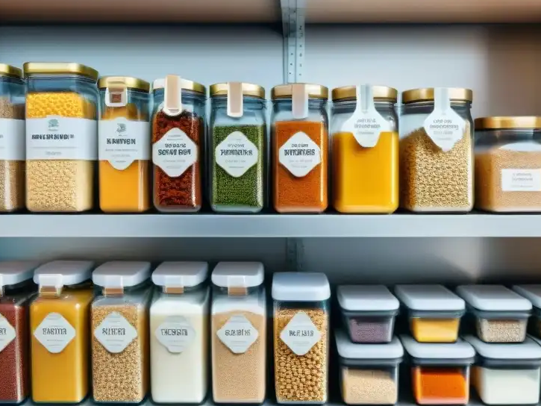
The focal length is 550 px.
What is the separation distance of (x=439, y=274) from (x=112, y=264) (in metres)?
0.78

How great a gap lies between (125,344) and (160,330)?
0.23 feet

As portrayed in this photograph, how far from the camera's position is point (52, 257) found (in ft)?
4.51

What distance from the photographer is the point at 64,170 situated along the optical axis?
103 cm

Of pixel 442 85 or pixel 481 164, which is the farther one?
pixel 442 85

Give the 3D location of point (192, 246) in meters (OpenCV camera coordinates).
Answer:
(-0.19, 0.11, 1.37)

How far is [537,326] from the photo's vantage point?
1.14 meters

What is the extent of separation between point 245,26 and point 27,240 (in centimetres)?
75

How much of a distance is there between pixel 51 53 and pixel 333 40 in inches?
27.1

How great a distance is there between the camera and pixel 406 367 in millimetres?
1255

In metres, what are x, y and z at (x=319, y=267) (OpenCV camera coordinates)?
(0.12, 0.16, 1.37)

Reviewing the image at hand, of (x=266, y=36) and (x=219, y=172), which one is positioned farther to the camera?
(x=266, y=36)

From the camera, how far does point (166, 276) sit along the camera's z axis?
3.48 feet

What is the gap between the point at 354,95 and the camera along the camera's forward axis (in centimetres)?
105

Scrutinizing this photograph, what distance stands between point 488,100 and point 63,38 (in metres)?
1.05

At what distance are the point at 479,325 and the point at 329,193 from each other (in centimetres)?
41

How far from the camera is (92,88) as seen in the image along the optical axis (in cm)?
110

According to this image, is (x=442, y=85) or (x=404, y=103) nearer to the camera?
(x=404, y=103)

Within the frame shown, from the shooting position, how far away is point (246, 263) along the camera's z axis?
1228mm

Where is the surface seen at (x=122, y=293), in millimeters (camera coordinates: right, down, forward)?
(-285, 174, 1067)

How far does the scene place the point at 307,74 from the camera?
4.39 ft
